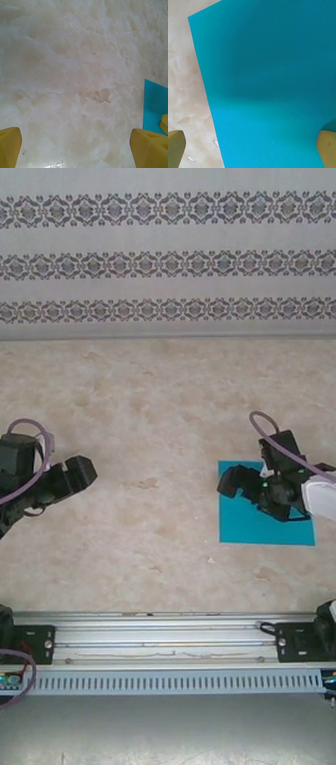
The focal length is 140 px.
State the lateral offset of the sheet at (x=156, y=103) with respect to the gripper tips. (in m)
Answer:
My estimate is 0.225 meters to the right.
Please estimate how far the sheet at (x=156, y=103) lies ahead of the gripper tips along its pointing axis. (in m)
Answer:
Estimated 0.253 meters.
